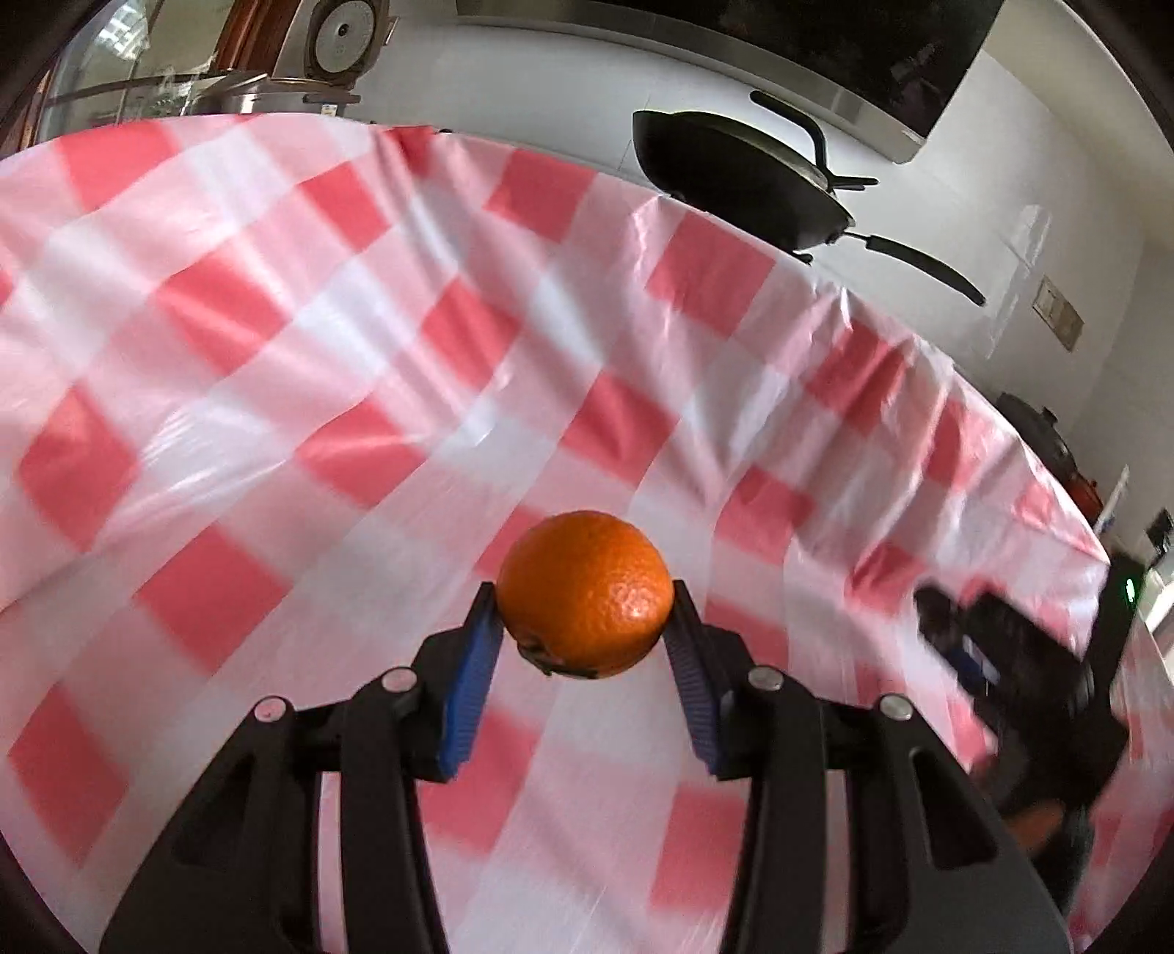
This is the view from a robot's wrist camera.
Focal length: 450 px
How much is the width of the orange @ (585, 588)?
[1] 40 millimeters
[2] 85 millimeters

[1]

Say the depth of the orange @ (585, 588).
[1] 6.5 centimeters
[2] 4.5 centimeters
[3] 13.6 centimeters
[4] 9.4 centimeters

[4]

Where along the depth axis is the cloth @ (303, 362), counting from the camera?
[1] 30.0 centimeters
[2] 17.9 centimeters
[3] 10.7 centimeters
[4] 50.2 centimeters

[2]

